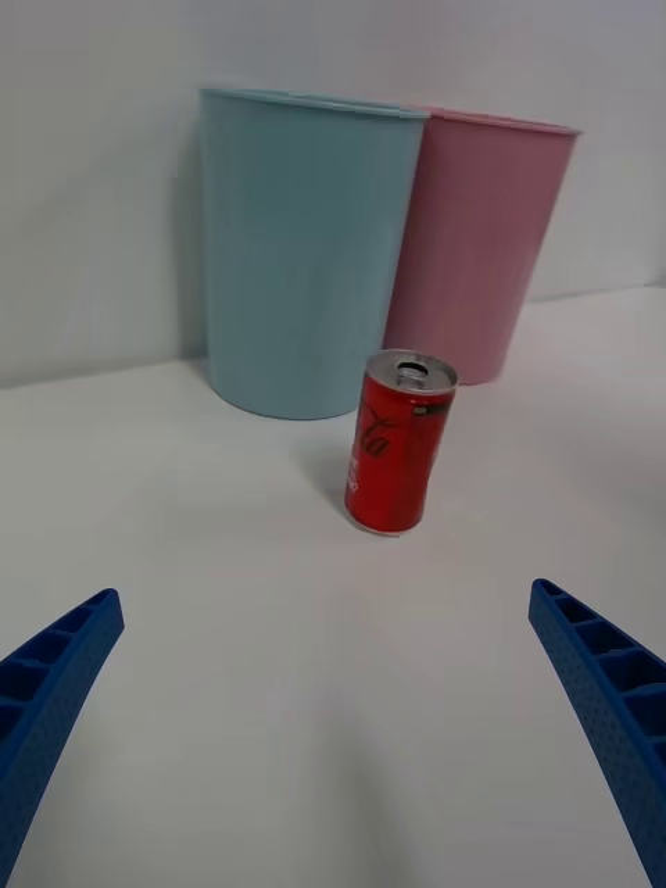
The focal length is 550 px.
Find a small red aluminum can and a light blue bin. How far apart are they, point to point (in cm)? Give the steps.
Small red aluminum can: at (400, 444), depth ≈ 29.7 cm
Light blue bin: at (303, 251), depth ≈ 36.8 cm
Gap in the image plane ≈ 14.2 cm
Depth gap = 36.8 − 29.7 = 7.1 cm
Distance = √(gap in the image plane² + depth gap²) = √(14.2² + 7.1²) = 15.9 cm
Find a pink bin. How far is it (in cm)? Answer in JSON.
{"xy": [479, 243], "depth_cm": 45.0}
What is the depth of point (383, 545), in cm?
32.4
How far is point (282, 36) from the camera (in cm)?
42.2
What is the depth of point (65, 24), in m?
0.354
